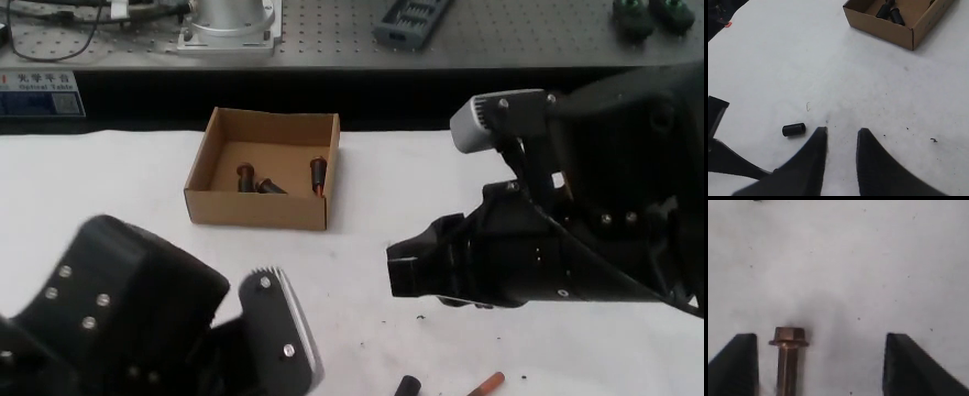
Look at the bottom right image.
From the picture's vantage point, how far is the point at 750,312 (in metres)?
0.209

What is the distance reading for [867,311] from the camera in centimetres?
20.7

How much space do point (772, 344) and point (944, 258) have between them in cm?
10.1

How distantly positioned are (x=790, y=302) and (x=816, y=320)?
17 millimetres

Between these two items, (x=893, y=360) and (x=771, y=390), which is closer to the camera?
(x=893, y=360)

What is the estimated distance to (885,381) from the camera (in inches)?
4.70

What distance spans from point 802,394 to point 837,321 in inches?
1.59

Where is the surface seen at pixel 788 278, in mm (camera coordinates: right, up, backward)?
(-27, 10, -211)

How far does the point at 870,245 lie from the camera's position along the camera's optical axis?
0.696 ft

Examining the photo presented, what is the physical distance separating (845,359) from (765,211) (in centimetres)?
9.3

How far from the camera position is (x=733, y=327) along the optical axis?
208 millimetres

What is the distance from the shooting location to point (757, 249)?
0.214 metres

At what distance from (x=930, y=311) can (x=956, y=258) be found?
3.2 cm

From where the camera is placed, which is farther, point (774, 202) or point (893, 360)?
point (774, 202)

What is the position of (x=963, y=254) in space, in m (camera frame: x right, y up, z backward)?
(0.067, 0.023, -0.210)

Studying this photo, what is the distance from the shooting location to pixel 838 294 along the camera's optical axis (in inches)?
8.22

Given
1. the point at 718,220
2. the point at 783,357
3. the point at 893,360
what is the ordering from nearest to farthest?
the point at 893,360 < the point at 783,357 < the point at 718,220

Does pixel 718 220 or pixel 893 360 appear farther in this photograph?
pixel 718 220

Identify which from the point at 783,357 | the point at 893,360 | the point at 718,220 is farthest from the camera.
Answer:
the point at 718,220

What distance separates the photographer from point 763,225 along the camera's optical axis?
8.50 inches

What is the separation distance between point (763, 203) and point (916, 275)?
0.311ft

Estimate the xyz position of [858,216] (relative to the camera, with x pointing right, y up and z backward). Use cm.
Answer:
(1.1, 4.6, -21.5)

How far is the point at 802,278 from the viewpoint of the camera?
211 millimetres
